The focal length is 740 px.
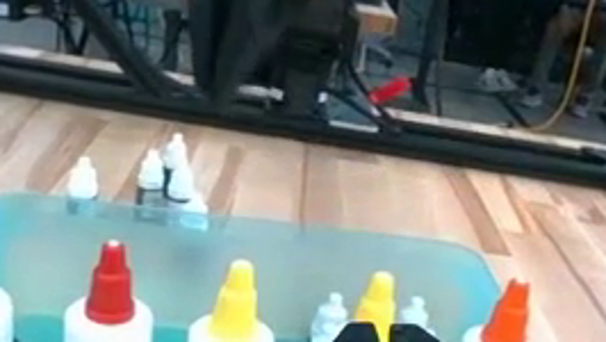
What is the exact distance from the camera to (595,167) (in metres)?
0.749

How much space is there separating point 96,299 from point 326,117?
21.72 inches

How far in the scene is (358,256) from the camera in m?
0.400

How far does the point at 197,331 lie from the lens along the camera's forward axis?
236mm

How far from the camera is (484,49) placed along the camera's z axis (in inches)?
146.53

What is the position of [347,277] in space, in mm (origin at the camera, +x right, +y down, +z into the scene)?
(25, 58, 401)

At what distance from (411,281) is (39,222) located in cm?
19.7

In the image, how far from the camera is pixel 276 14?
0.315 m

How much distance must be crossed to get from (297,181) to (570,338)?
27.2cm

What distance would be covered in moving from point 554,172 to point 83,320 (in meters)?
0.615

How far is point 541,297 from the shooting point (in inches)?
19.75

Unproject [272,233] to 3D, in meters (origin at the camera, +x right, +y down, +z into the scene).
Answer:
(-0.016, 0.034, 0.394)

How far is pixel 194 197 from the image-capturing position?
53.7cm

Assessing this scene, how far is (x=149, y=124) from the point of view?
0.727 metres

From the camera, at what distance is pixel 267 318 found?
40.0 cm

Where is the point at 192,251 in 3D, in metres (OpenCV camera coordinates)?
(-0.058, 0.043, 0.390)
